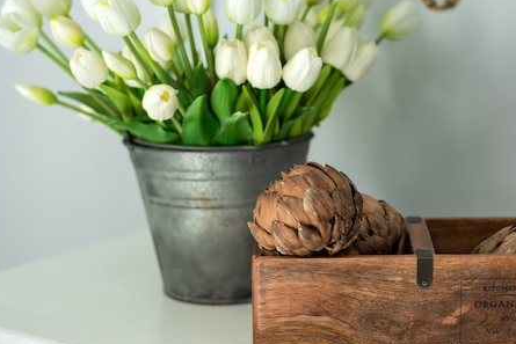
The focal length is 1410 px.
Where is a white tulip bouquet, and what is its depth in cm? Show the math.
Position in the image: (195, 53)
Opposite edges: (4, 46), (414, 26)
Apparent size = sqrt((414 - 4)^2 + (46 - 26)^2) = 410 px
Physical size: about 38.0 cm
Depth = focal length * physical size / apparent size = 1410 * 38.0 / 410 = 130.7 cm
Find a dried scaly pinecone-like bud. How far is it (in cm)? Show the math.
Position in the image: (307, 212)
Opposite edges: (248, 227), (361, 198)
Apparent size = sqrt((361 - 248)^2 + (227 - 198)^2) = 117 px
Physical size: about 9.7 cm
Depth = focal length * physical size / apparent size = 1410 * 9.7 / 117 = 116.9 cm
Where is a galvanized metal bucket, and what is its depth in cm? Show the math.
Position in the image: (208, 212)
Opposite edges: (187, 300), (222, 147)
Apparent size = sqrt((222 - 187)^2 + (300 - 147)^2) = 157 px
Physical size: about 14.8 cm
Depth = focal length * physical size / apparent size = 1410 * 14.8 / 157 = 132.9 cm
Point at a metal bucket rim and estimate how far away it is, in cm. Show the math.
Position in the image: (211, 148)
Opposite edges: (125, 144), (313, 134)
Apparent size = sqrt((313 - 125)^2 + (144 - 134)^2) = 188 px
Physical size: about 18.0 cm
Depth = focal length * physical size / apparent size = 1410 * 18.0 / 188 = 135.0 cm
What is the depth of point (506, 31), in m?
1.473
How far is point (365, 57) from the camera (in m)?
1.334
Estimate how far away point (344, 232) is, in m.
1.178
